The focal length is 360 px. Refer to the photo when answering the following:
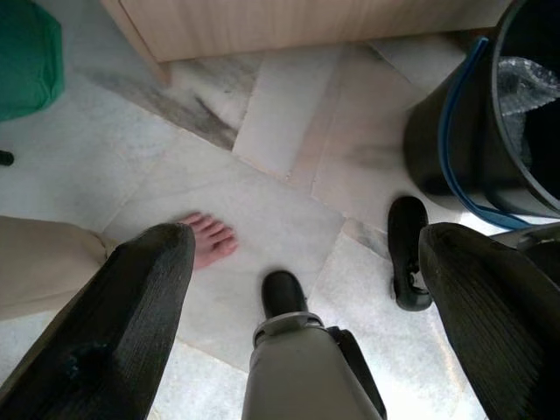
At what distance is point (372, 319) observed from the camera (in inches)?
24.41

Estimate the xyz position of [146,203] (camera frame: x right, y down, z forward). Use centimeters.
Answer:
(-23.2, -0.8, 60.9)

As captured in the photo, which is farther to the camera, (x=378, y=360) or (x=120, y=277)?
(x=378, y=360)

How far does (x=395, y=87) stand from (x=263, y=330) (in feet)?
1.63

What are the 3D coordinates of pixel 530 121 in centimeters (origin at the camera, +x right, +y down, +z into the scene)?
(40.2, -14.1, 57.5)

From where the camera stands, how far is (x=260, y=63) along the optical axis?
630 mm

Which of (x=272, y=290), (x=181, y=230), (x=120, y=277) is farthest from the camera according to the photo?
(x=272, y=290)

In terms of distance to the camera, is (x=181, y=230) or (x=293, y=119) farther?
(x=293, y=119)

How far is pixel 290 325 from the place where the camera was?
1.170ft

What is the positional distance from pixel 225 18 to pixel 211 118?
211 mm

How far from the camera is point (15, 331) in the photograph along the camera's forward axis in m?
0.58

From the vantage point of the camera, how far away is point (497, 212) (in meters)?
0.45

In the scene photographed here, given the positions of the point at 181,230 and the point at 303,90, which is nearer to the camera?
the point at 181,230

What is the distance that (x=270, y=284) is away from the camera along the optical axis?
598 millimetres

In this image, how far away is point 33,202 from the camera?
59.6 centimetres

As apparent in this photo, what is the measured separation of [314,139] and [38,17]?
0.49 m

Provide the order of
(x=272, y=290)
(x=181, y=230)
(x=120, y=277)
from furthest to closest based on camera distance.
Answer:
(x=272, y=290) → (x=181, y=230) → (x=120, y=277)

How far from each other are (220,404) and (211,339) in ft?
0.36

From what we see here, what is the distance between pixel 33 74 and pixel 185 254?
0.63 metres

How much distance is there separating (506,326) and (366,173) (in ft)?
1.93

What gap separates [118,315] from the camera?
6.0cm

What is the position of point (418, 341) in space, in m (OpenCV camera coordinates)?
(0.238, 0.234, 0.622)

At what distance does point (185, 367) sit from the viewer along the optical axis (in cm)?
59.2
